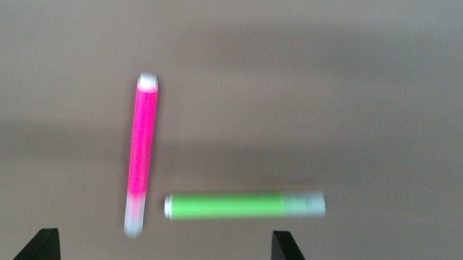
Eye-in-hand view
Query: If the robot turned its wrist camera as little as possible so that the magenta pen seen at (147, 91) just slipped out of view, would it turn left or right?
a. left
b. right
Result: b
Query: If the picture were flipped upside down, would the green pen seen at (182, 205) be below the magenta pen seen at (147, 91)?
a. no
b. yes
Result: a
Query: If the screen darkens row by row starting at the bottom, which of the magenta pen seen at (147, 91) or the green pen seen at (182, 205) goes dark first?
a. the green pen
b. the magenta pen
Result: a
